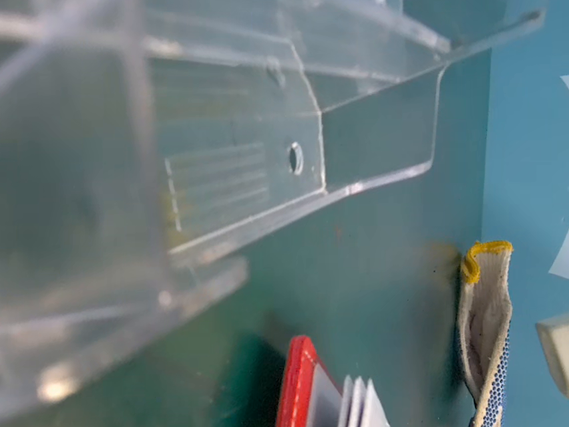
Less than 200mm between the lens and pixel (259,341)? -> Yes
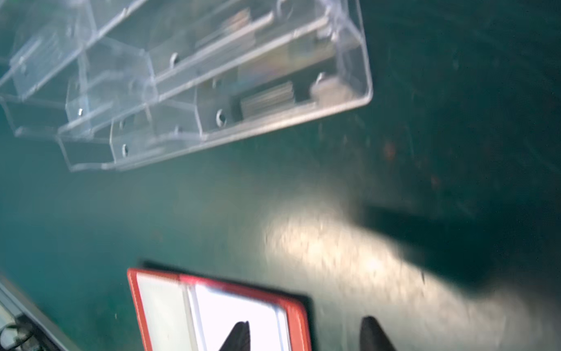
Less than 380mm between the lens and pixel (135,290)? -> Yes
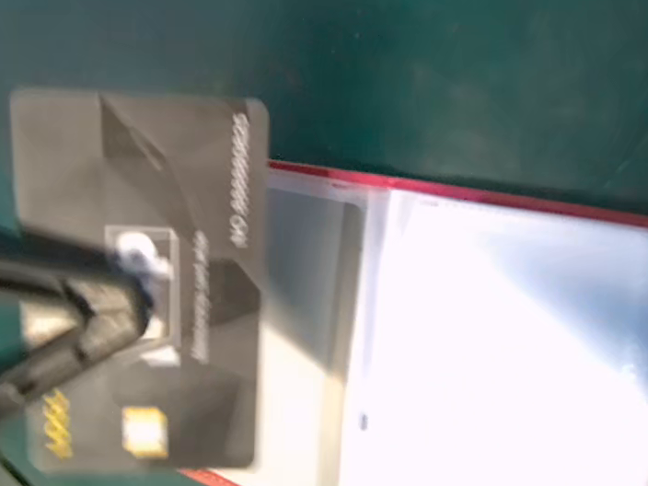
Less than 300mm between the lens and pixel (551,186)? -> Yes
